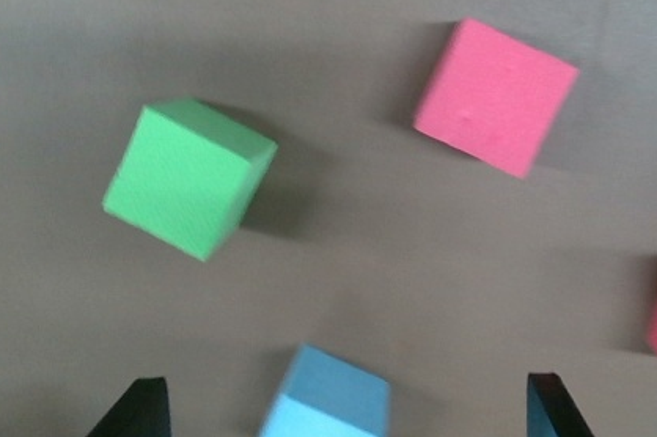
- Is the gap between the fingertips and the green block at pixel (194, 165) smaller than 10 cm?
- no
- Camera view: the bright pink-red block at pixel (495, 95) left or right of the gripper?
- Right, as far as I can tell.
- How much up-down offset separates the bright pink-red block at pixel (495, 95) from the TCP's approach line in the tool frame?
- Moving 7.8 cm up aligns it.
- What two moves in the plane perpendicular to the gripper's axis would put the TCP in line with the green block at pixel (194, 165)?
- You'd move 8.6 cm left and 4.2 cm up.
